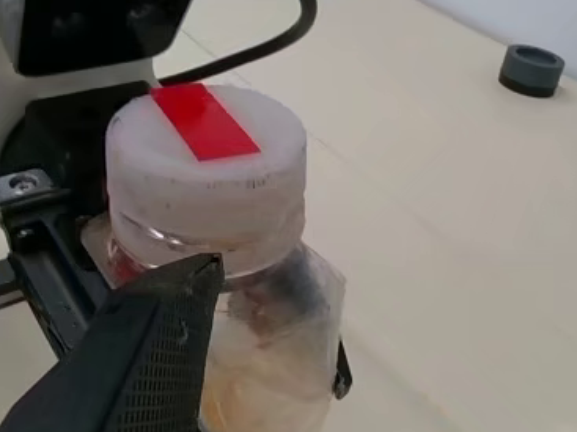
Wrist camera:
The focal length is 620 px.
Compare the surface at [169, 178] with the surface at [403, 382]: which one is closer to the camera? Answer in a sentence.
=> Of the surface at [169, 178] and the surface at [403, 382], the one in front from the camera's view is the surface at [169, 178].
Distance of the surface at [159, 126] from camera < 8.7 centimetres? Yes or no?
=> no
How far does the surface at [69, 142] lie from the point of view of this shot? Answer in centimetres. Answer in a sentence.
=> In this image, the depth of the surface at [69, 142] is roughly 15.4 centimetres.
